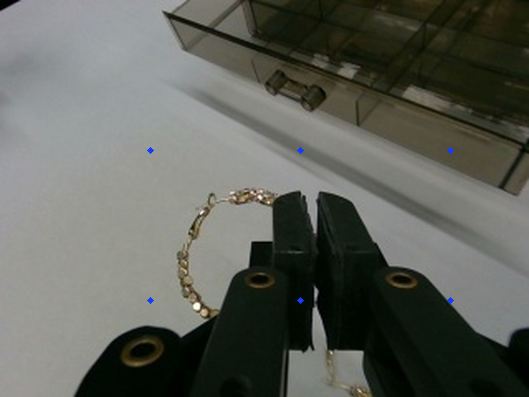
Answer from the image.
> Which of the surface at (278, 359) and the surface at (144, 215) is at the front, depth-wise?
The surface at (278, 359).
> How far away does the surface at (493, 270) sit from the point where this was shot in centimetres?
16 cm.
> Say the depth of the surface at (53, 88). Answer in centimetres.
33 cm.
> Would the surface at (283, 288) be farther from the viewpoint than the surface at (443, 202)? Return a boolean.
False
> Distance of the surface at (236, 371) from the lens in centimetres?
5 cm.
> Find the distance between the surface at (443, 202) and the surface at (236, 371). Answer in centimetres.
17 cm.
